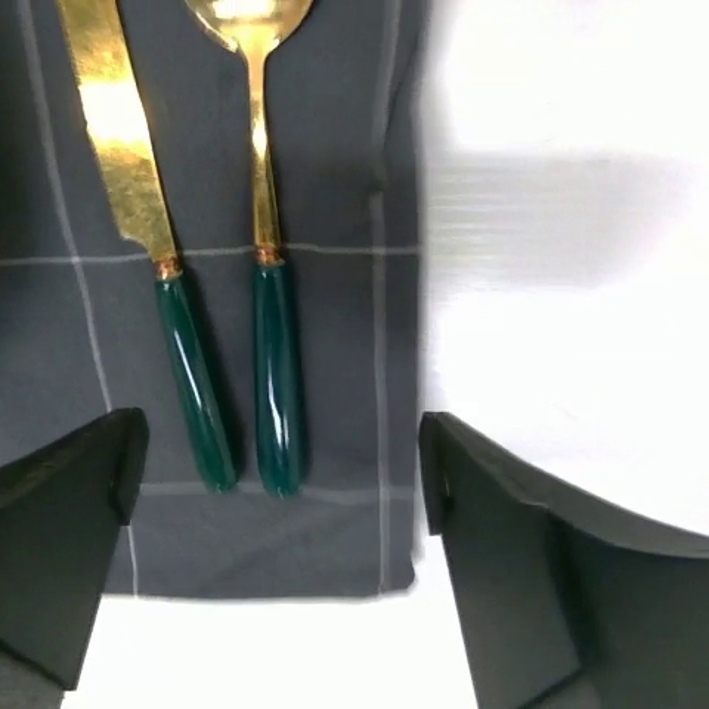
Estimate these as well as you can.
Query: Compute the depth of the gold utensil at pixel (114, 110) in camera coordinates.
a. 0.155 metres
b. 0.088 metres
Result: a
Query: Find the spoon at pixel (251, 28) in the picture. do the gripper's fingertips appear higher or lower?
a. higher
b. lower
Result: b
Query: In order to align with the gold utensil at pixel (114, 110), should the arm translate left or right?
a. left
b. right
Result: a
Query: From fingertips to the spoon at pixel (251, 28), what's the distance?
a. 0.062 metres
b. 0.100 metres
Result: b
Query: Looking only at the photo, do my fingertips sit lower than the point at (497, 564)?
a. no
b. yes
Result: a
